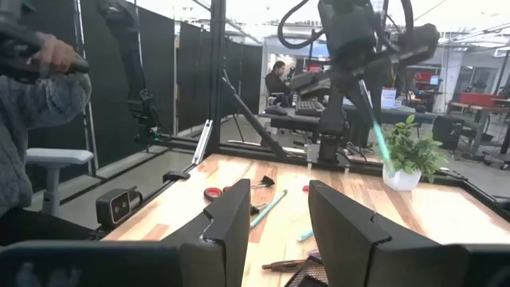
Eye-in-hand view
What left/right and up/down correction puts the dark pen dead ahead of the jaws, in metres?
right: 0.027, then down: 0.234
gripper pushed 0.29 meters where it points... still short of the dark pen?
no
